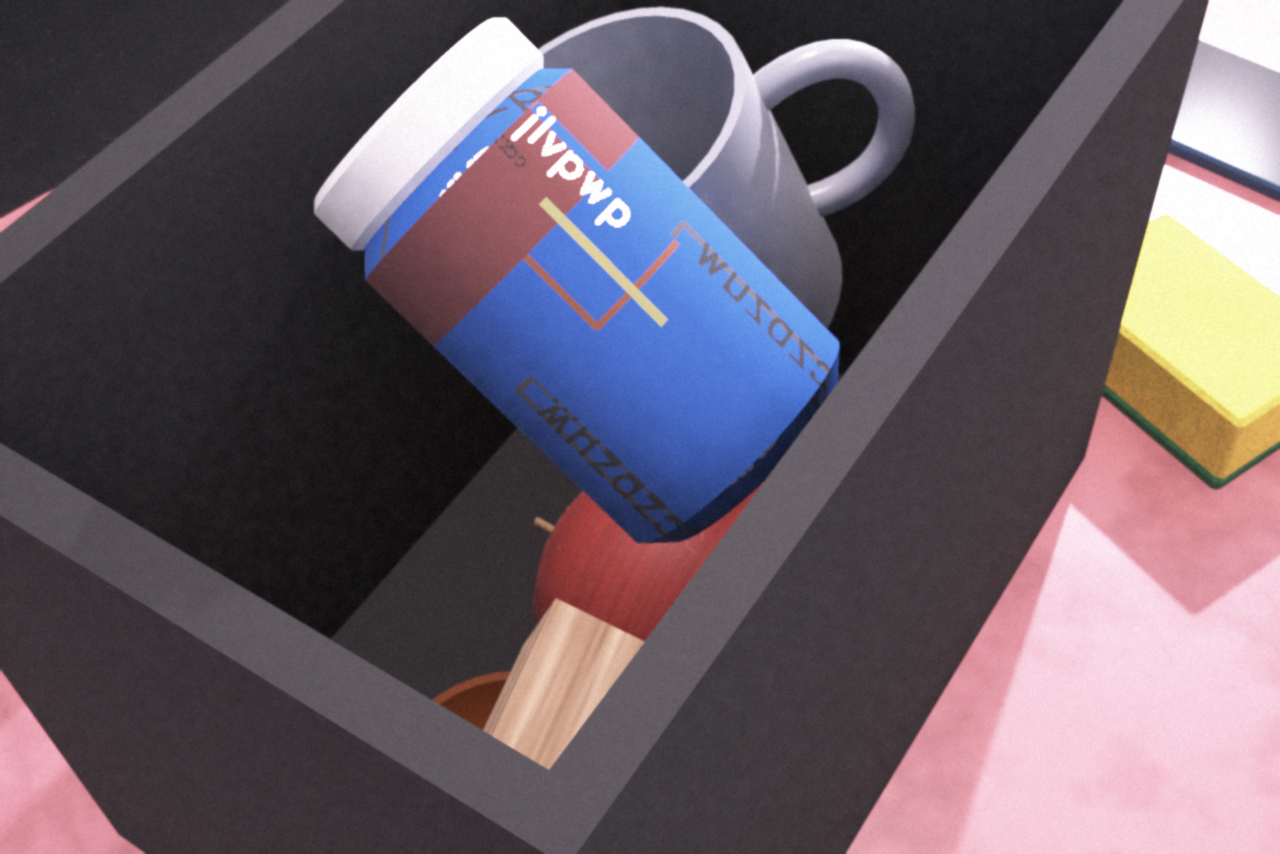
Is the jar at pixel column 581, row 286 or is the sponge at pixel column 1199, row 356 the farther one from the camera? sponge
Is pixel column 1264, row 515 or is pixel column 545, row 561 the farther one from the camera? pixel column 1264, row 515
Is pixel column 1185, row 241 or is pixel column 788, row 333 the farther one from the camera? pixel column 1185, row 241
